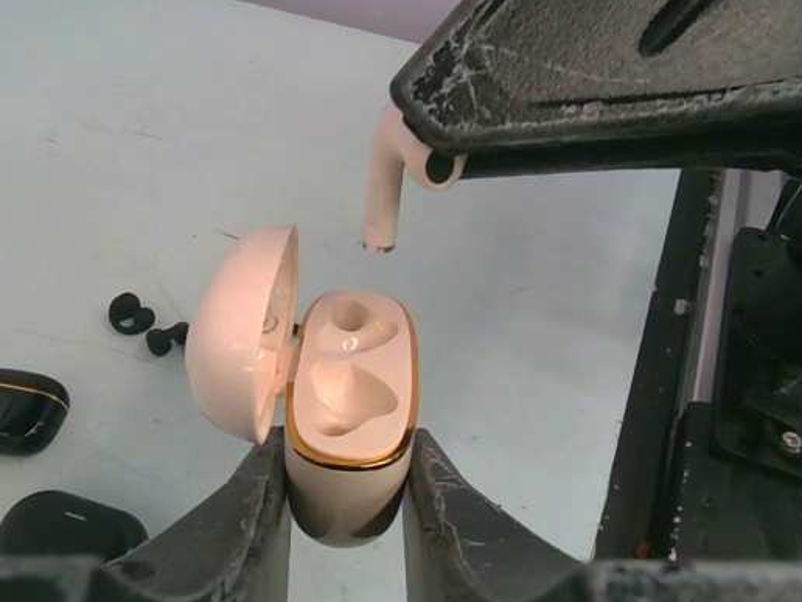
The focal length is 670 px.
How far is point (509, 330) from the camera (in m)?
0.402
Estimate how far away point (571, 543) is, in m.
0.317
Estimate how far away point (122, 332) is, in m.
0.383
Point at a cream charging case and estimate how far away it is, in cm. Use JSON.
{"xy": [344, 375], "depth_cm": 12.0}
